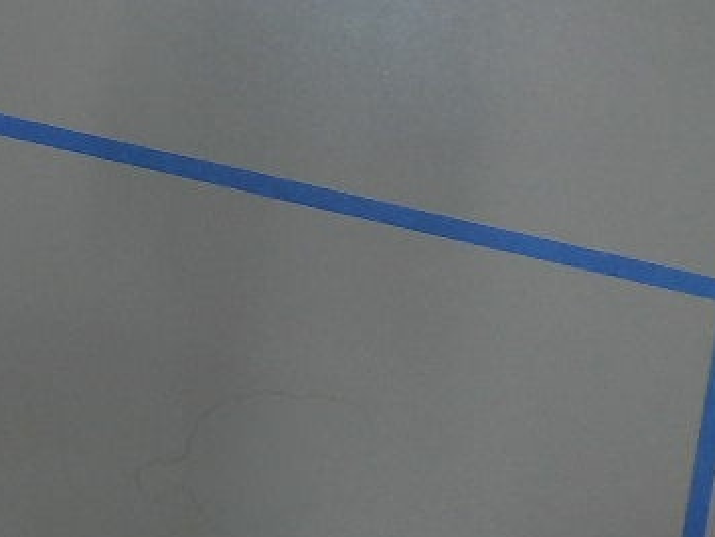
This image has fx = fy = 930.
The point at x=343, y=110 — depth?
I'd say 17.4 inches.
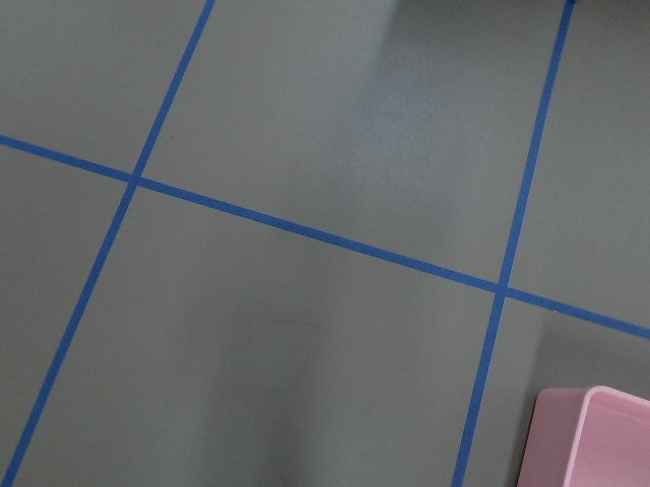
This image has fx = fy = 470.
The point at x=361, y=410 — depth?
I'd say 17.7 inches.
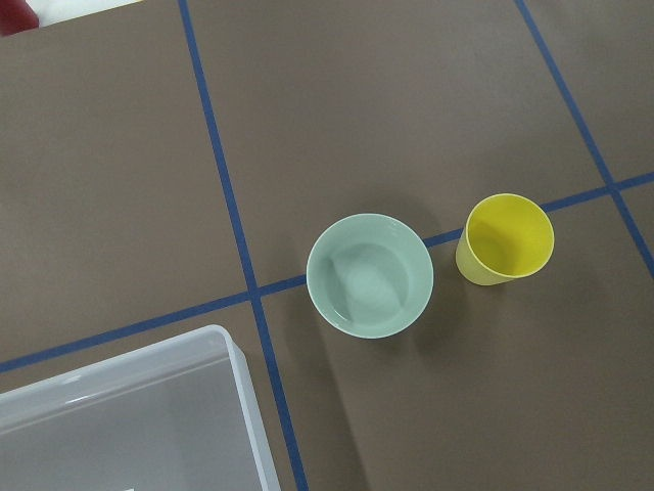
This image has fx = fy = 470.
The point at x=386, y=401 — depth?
I'd say 18.1 inches.
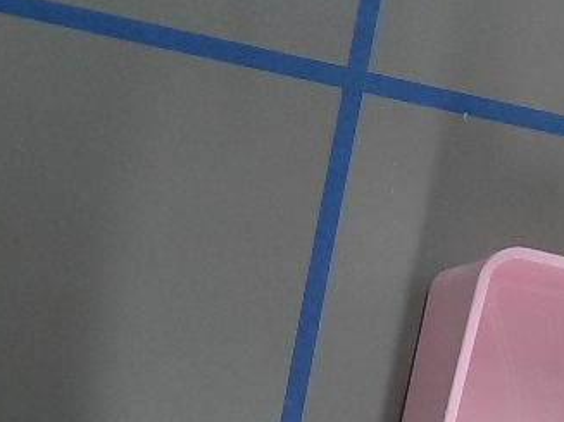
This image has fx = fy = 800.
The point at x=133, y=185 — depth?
I'd say 14.8 inches.
